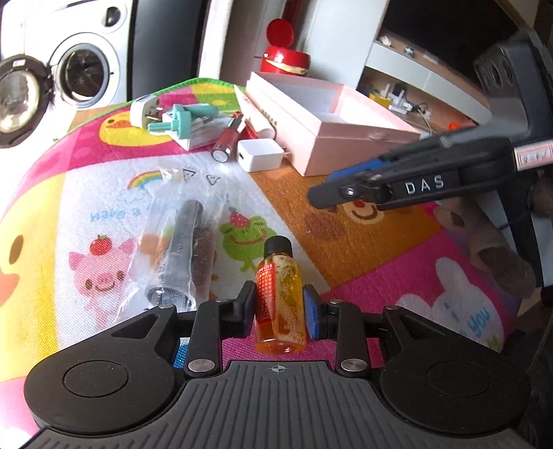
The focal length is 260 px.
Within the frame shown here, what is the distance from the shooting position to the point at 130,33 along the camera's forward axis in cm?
81.0

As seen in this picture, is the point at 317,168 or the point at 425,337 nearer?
the point at 425,337

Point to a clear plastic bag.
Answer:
(183, 252)

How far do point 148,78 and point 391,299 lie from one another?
4.506 feet

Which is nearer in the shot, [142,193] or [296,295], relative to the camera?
[296,295]

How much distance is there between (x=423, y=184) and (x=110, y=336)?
14.5 cm

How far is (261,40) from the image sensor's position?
3.852 ft

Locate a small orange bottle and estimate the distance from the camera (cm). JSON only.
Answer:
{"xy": [281, 297], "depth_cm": 12.7}

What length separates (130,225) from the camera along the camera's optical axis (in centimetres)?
18.2

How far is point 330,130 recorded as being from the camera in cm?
25.9

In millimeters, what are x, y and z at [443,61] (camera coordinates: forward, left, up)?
(1513, -1417, 1412)

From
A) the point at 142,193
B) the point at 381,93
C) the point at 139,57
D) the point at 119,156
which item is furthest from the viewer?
the point at 381,93

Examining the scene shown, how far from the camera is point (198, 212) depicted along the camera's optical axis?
0.590 ft

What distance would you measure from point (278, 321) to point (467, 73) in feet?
8.859

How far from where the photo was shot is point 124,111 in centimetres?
31.6

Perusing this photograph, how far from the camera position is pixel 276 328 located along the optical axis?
115 millimetres

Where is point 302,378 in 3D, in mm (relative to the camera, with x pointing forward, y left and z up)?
(56, -6, -37)

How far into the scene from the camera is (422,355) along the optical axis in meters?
0.059

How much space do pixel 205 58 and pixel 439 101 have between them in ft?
7.219
